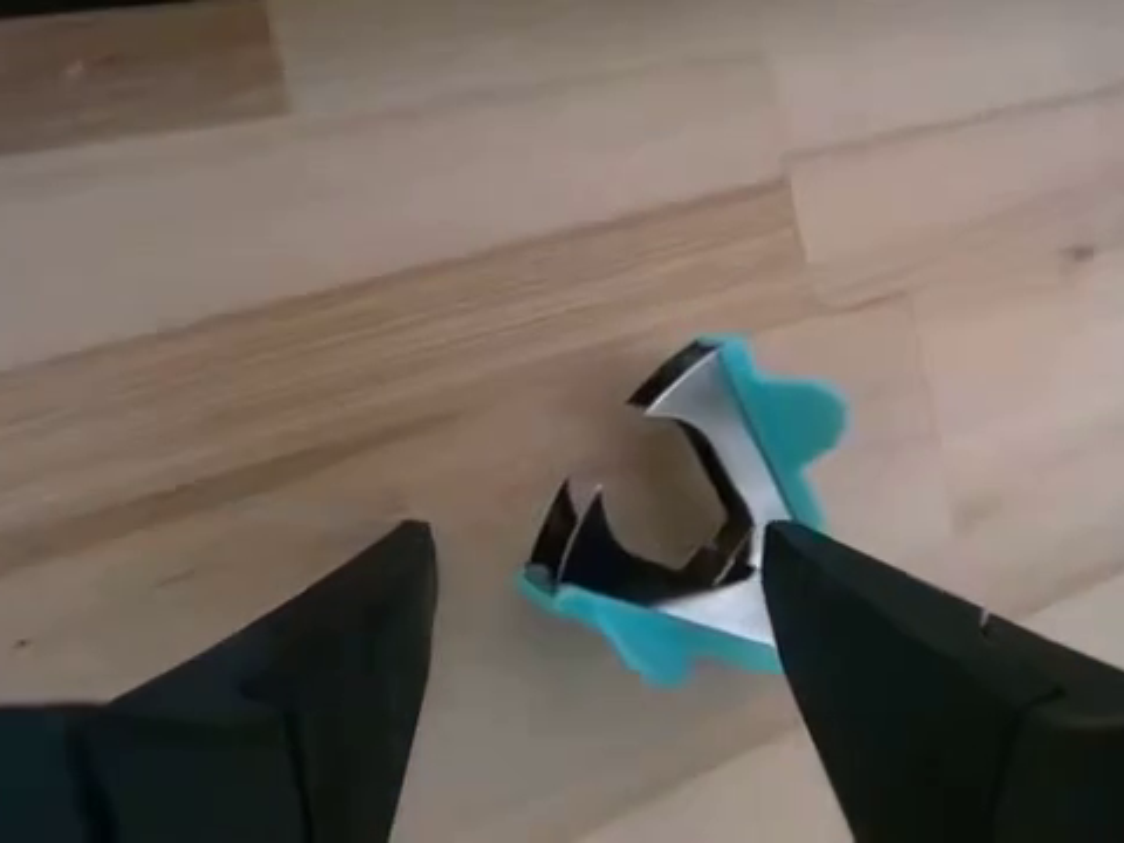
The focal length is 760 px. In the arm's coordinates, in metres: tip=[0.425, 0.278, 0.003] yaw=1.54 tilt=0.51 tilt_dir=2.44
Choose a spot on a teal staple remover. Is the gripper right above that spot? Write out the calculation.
Teal staple remover: pixel (675, 617)
Going straight down, the gripper lands at: (607, 560)
Offset right in the picture ~ 0.010 m
Offset up in the picture ~ -0.009 m
Picture right, in the arm's axes = (cos(yaw), sin(yaw)) = (cos(1.54), sin(1.54)) = (0.031, 1.000)
Picture up, in the arm's axes = (-sin(yaw), cos(yaw)) = (-1.000, 0.031)
Move = offset right * picture right + offset up * picture up = 0.010 * (0.031, 1.000) + (-0.009) * (-1.000, 0.031) = (0.009, 0.010) m
New position = tip + move = (0.425, 0.278) + (0.009, 0.010) = (0.434, 0.288) m
Distance to move = sqrt(0.009**2 + 0.010**2) = 0.013 m
Lined up (within 0.02 m)? 0.013 < 0.02, so yes
